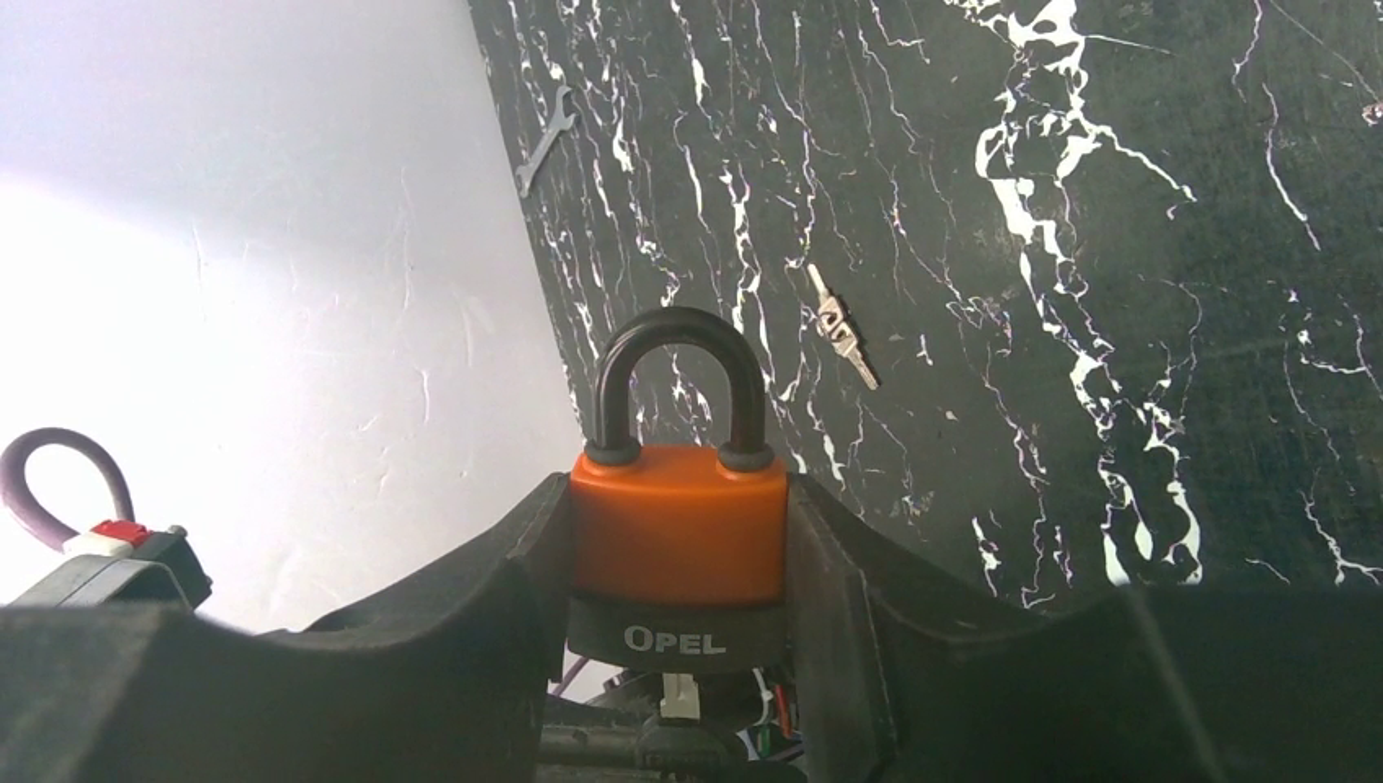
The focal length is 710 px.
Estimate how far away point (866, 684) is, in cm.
7.9
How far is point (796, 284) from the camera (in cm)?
42.6
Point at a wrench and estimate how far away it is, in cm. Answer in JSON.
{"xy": [560, 123], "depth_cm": 65.4}
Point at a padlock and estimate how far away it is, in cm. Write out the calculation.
Location: (679, 506)
Endpoints: (677, 671), (681, 307)
Apparent size = sqrt((681 - 677)^2 + (671 - 307)^2) = 364 px
Physical size ≈ 7.0 cm
Depth = focal length * physical size / apparent size = 710 * 7.0 / 364 = 13.7 cm
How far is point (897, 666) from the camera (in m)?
0.067
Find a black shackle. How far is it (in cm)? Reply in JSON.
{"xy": [669, 325], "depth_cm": 12.7}
